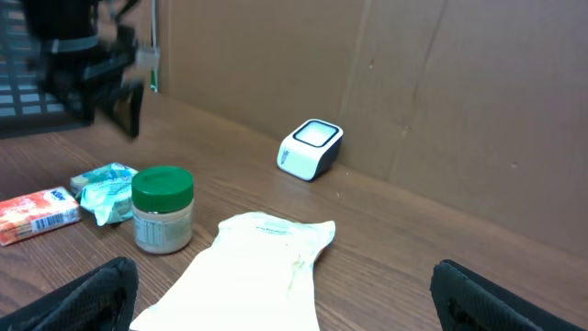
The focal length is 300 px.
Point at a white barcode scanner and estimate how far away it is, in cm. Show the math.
Position in the image: (309, 147)
Endpoints: (286, 137), (334, 159)
Size in pixels = sqrt((334 - 286)^2 + (159 - 137)^2) = 53 px
True size: about 10.9 cm
Distance from the camera = focal length * true size / size in pixels = 300 * 10.9 / 53 = 61.7 cm
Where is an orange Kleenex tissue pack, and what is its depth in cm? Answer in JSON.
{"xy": [35, 212], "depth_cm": 33.6}
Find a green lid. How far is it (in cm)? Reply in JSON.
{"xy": [162, 185], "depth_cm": 32.6}
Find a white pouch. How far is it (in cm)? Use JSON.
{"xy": [243, 288], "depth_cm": 29.1}
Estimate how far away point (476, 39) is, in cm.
48.9
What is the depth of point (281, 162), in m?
0.597
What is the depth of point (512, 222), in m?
0.527
